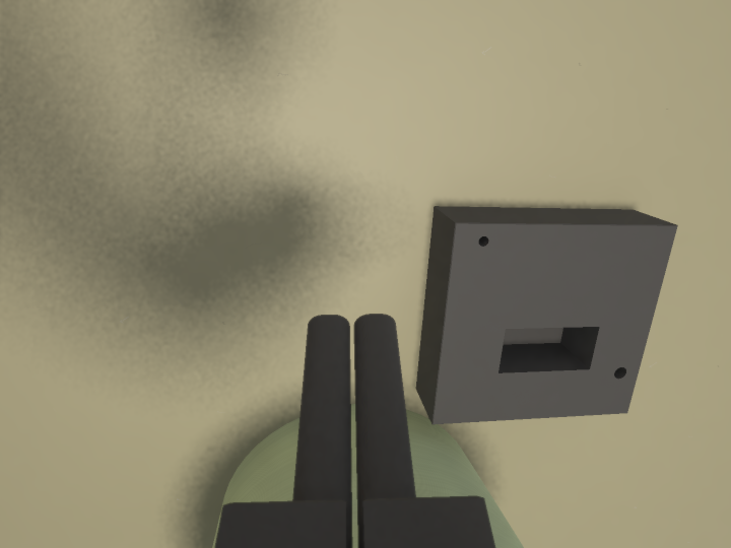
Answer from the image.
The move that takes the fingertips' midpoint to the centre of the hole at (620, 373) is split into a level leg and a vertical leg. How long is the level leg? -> About 216 mm.
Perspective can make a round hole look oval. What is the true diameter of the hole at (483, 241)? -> About 6 mm.
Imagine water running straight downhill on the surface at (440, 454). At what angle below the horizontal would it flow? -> About 86 degrees.
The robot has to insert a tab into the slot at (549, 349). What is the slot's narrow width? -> About 30 mm.
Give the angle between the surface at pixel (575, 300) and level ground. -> About 0 degrees.
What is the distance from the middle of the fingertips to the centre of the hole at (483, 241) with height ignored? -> About 90 mm.
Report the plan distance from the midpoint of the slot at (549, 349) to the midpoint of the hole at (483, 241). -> About 85 mm.
